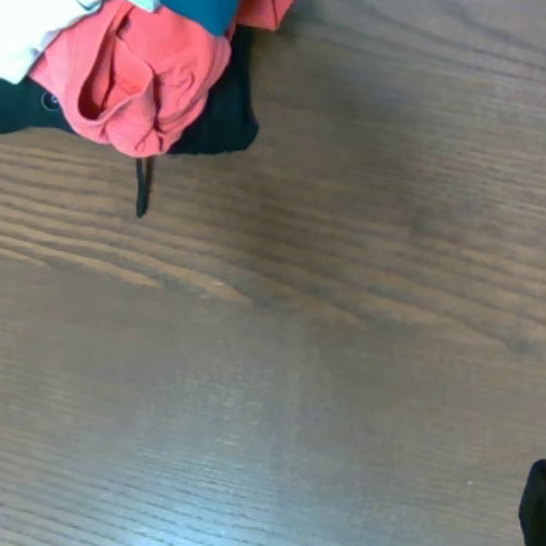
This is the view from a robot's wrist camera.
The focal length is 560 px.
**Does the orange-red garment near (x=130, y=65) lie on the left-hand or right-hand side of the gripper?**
left

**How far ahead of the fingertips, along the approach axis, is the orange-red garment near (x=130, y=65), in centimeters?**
around 23.9 centimeters

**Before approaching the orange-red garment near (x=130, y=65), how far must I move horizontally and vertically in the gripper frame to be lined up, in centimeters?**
left by 6.0 centimeters / up by 5.3 centimeters

